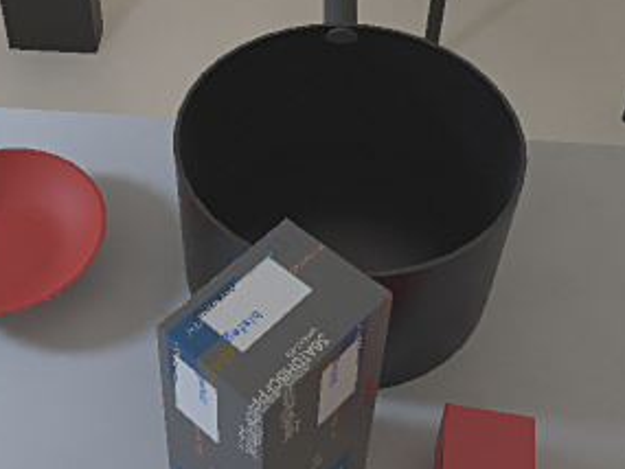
### distance camera the box at (270, 393)
roughly 18.7 inches

### Depth-wise, how much farther is point (446, 165) than point (503, 454)?
roughly 6.0 inches

### I'd like to know the distance between the pot at (356, 156) and the box at (270, 393).
roughly 13.2 inches

### Tell me the distance from the camera to point (14, 62).
roughly 83.1 inches

### Hey, which is nearer the camera, the pot at (356, 156) or point (479, 413)?
point (479, 413)

### Which is further into the scene, point (163, 84) or point (187, 463)?
point (163, 84)

